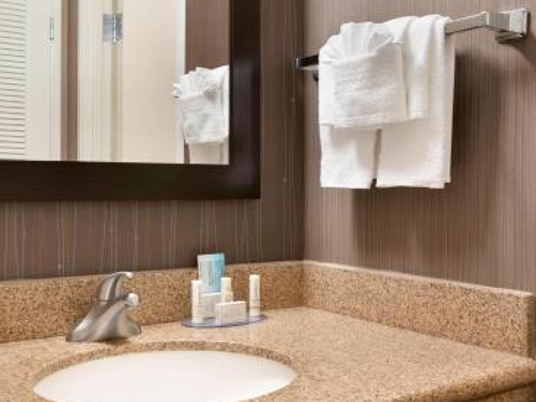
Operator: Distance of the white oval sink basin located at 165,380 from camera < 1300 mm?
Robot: No
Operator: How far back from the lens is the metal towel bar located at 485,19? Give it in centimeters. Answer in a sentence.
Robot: The estimated depth of the metal towel bar located at 485,19 from the camera is 160.5 cm.
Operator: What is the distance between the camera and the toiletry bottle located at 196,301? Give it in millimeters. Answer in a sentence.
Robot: The estimated depth of the toiletry bottle located at 196,301 from the camera is 1837 mm.
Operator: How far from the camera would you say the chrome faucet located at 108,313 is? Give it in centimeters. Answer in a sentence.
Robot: From where the picture was taken, the chrome faucet located at 108,313 is about 171.6 cm away.
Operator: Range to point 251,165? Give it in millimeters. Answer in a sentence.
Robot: The estimated depth of point 251,165 from the camera is 1987 mm.
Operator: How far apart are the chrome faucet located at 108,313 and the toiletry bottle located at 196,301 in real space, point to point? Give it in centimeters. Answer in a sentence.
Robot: The chrome faucet located at 108,313 and the toiletry bottle located at 196,301 sit about 19.7 cm from each other.
